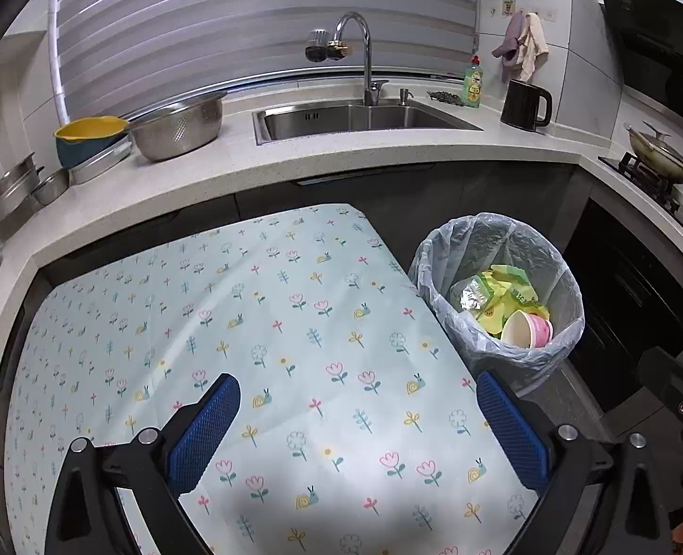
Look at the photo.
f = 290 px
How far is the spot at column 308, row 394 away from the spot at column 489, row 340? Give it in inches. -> 7.2 inches.
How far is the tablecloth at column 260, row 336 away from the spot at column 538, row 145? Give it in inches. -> 32.3 inches.
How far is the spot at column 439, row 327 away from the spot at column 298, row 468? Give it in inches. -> 7.7 inches.
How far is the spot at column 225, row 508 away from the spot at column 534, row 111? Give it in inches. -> 45.0 inches.
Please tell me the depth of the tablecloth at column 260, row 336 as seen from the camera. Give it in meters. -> 0.286 meters.
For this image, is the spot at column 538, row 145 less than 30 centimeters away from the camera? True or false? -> False.
